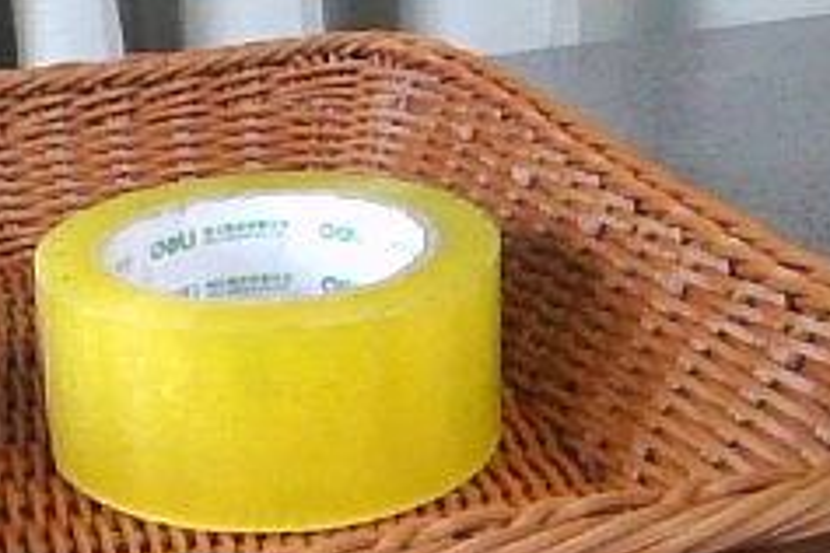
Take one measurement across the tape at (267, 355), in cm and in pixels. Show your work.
Real size ≈ 10.3 cm
Edges: (40, 353), (499, 353)
Apparent size = 499 - 40 = 459 px
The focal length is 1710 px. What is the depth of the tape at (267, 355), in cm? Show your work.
Distance = focal length × real size / apparent size = 1710 × 10.3 / 459 = 38.4 cm
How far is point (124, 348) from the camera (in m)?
0.366
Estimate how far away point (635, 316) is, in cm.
39.6
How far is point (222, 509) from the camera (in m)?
0.369
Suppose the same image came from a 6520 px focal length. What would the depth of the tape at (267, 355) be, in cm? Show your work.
Distance = focal length × real size / apparent size = 6520 × 10.3 / 459 = 146.3 cm
